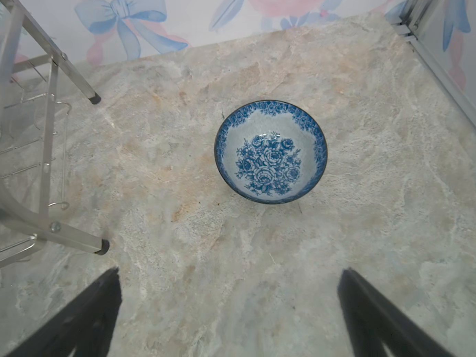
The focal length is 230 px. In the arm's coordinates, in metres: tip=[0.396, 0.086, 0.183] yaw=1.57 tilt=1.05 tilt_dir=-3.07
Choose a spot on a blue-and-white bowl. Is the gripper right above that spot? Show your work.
Blue-and-white bowl: at (271, 153)
Going straight down, the gripper lands at: (246, 300)
Offset right in the image ≈ 0.038 m
Offset up in the image ≈ 0.150 m
Image right, in the arm's axes = (cos(yaw), sin(yaw)) = (cos(1.57), sin(1.57)) = (0.001, 1.000)
Image up, in the arm's axes = (-sin(yaw), cos(yaw)) = (-1.000, 0.001)
Move = offset right × image right + offset up × image up = 0.038 × (0.001, 1.000) + 0.150 × (-1.000, 0.001) = (-0.150, 0.038) m
New position = tip + move = (0.396, 0.086) + (-0.150, 0.038) = (0.246, 0.124) m
Distance to move = √((-0.150)² + 0.038²) = 0.155 m
Lined up (within 0.02 m)? 0.155 ≥ 0.02, so no
